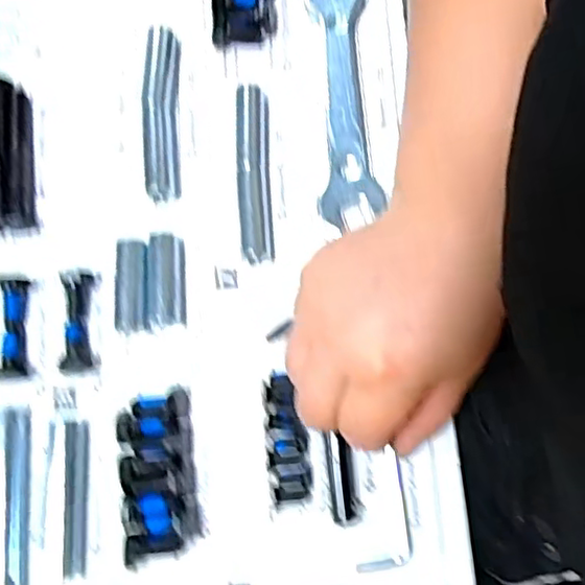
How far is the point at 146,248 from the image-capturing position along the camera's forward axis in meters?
0.34

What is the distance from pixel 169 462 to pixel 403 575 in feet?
0.40

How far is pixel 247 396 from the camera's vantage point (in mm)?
330

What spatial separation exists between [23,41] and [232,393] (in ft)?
0.76

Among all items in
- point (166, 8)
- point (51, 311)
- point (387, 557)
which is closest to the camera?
point (387, 557)

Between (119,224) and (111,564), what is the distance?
0.564 ft

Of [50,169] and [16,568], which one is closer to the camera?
[16,568]

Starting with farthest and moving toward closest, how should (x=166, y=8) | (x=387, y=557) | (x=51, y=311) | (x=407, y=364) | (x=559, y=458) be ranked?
(x=166, y=8) > (x=51, y=311) > (x=387, y=557) > (x=407, y=364) > (x=559, y=458)

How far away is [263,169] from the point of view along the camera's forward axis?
1.150 ft

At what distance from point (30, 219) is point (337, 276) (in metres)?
0.18

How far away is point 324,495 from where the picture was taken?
31.3 centimetres

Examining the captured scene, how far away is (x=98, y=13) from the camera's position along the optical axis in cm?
39.1

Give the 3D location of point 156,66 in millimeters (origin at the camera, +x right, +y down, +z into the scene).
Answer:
(-72, -120, 368)

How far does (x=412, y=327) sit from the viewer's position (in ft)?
0.81

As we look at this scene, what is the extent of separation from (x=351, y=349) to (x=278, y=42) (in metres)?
0.21

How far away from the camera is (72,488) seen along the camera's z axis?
0.32 m

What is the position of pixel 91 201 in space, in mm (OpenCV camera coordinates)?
(-107, -48, 364)

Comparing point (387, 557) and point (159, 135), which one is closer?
point (387, 557)

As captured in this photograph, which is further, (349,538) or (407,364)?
(349,538)

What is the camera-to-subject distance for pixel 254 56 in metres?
0.38

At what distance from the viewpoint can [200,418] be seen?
33.0cm

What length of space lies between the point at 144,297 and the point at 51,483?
10.2 cm

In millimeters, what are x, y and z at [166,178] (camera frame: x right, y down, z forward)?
(-64, -58, 352)
